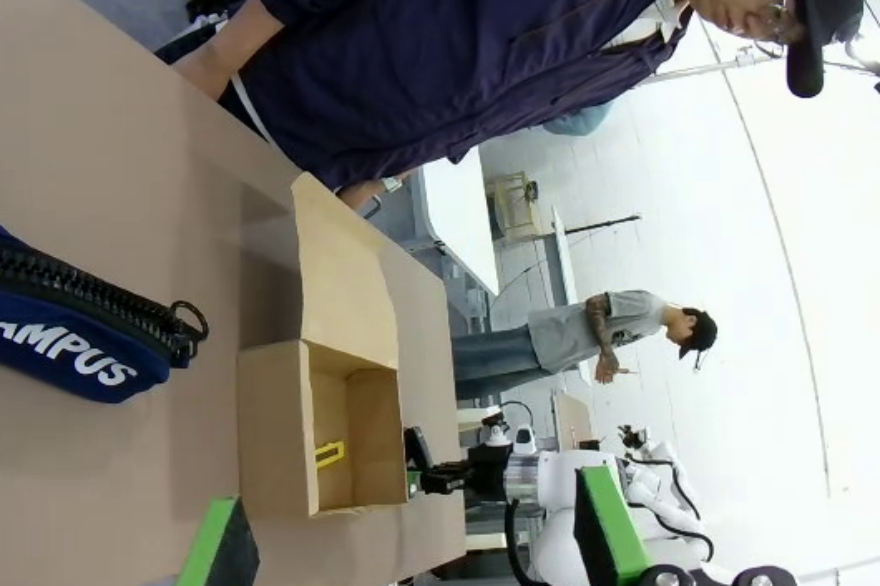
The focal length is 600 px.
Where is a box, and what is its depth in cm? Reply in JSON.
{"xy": [299, 410], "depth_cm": 59.1}
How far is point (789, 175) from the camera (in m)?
3.674
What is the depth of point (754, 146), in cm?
384.4
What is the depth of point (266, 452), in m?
0.598
